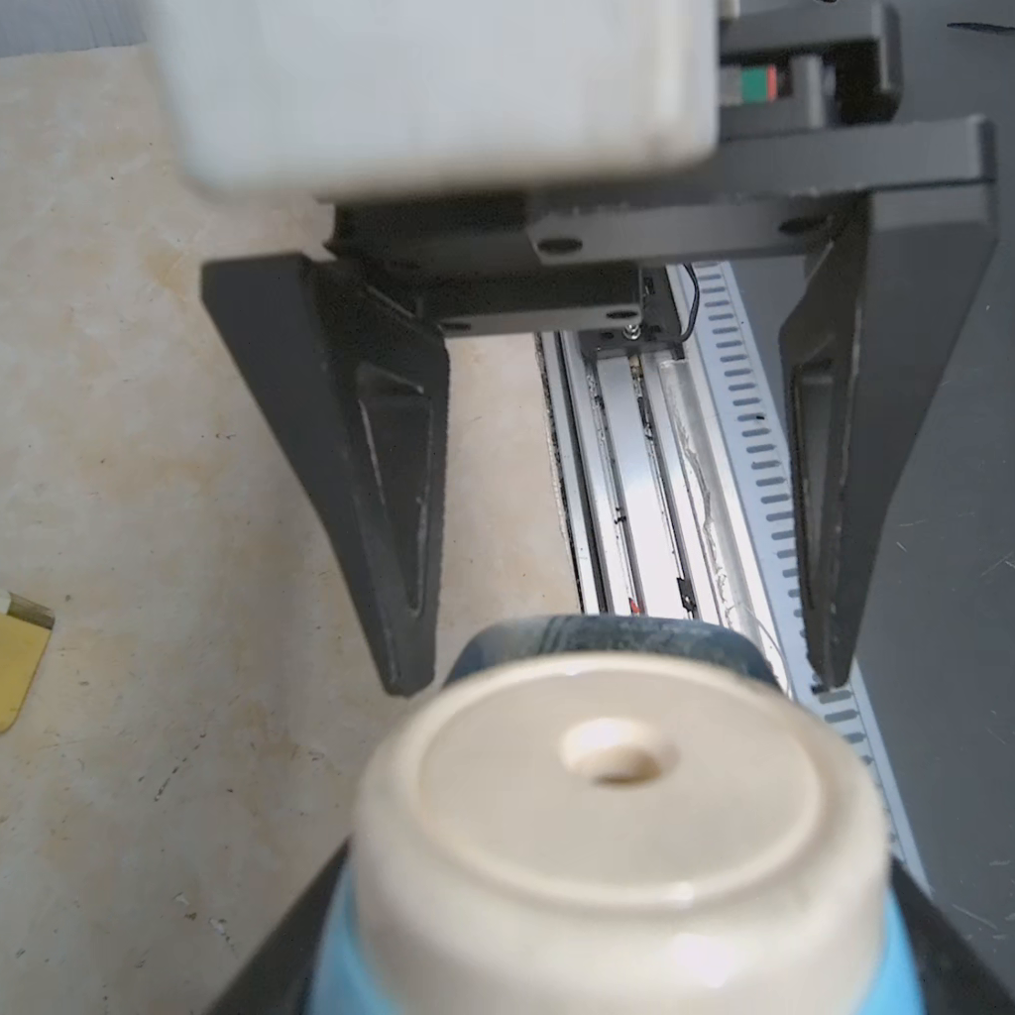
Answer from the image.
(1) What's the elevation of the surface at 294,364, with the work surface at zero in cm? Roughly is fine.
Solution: Approx. 28 centimeters.
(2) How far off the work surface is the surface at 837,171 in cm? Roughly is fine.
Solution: Approx. 30 centimeters.
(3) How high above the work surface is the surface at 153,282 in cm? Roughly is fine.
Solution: Approx. 0 centimeters.
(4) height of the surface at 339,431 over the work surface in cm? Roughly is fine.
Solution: Approx. 27 centimeters.
